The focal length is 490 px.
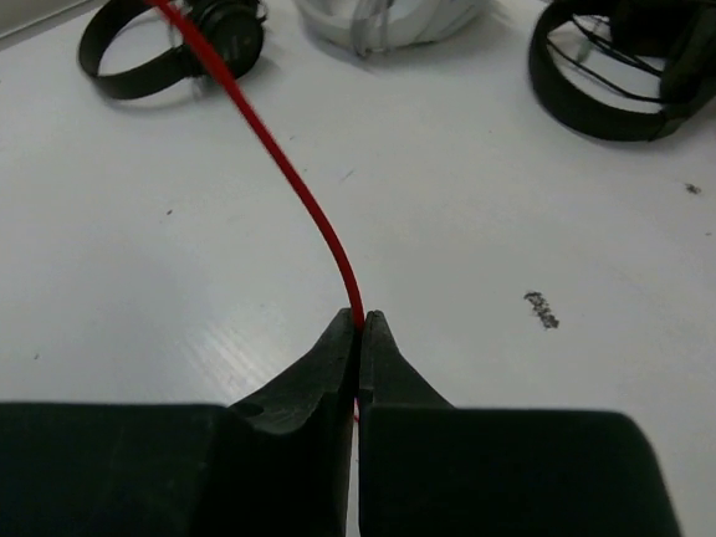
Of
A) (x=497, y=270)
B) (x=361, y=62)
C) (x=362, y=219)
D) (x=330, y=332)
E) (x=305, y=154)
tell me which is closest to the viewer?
(x=330, y=332)

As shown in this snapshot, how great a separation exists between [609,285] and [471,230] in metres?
0.099

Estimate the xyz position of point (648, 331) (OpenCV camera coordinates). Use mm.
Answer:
(183, 40, 298)

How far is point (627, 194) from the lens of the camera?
0.356 m

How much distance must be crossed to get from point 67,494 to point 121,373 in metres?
0.303

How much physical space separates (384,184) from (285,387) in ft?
0.981

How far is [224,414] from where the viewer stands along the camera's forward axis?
0.035 metres

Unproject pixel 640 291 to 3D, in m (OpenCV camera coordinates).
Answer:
(0.187, 0.015, 0.313)

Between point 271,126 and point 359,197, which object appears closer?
point 359,197

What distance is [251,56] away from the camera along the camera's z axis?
44.2cm

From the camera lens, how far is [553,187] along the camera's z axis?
36.3 centimetres

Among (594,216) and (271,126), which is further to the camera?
(271,126)

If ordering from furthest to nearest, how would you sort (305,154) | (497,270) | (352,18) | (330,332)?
1. (352,18)
2. (305,154)
3. (497,270)
4. (330,332)

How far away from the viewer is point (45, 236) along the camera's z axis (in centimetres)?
36.1

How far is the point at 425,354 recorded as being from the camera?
298mm

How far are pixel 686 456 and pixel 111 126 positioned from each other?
0.480 metres

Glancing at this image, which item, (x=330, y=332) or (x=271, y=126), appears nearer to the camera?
(x=330, y=332)

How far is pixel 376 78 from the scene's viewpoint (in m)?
0.439

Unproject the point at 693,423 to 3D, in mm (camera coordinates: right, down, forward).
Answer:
(190, 88, 267)

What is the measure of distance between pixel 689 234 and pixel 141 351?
1.246 feet

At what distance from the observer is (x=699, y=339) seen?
0.293 metres

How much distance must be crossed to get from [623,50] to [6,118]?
56.2 centimetres

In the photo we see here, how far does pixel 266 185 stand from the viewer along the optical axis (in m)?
0.378
